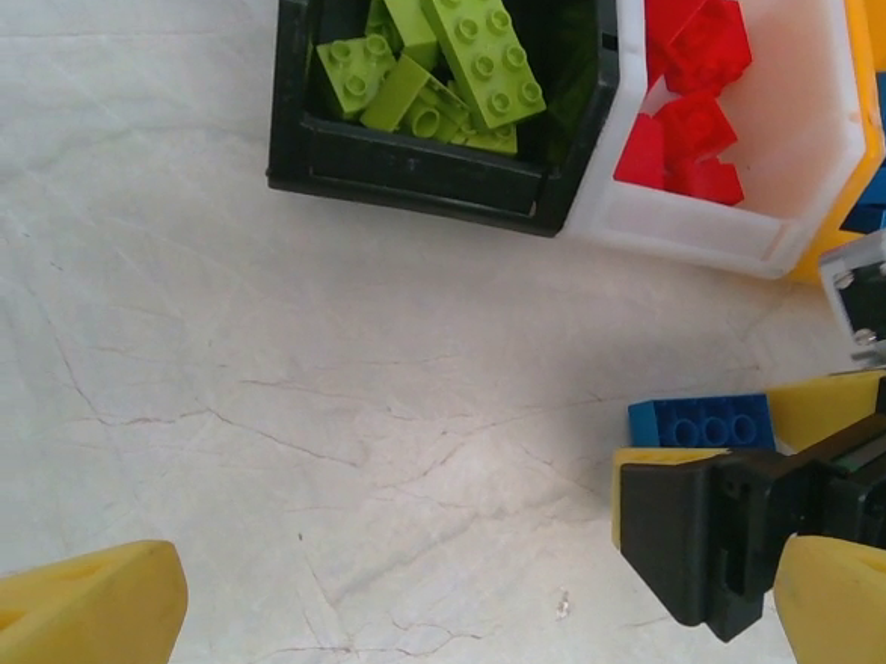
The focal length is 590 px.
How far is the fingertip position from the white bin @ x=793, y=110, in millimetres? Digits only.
284
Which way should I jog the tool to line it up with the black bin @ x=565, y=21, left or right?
right
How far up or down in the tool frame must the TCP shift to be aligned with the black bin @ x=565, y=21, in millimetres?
up by 87
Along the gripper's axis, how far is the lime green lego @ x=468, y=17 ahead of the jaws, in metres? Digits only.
0.210
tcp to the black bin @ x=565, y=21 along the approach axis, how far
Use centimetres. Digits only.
21.5
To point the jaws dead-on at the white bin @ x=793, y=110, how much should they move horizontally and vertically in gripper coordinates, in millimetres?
right by 153 / up by 51
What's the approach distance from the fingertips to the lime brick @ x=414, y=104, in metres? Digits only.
0.191
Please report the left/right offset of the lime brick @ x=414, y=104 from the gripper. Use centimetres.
left by 2.5
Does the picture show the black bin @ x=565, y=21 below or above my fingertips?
above
